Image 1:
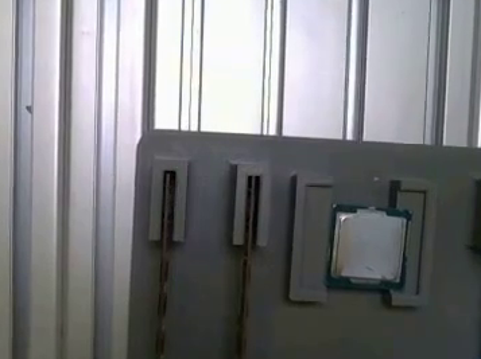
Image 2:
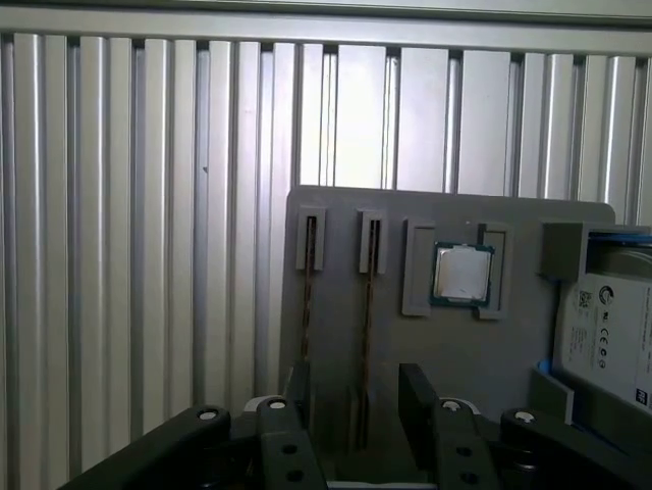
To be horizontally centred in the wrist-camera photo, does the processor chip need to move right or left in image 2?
left
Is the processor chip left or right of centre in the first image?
right
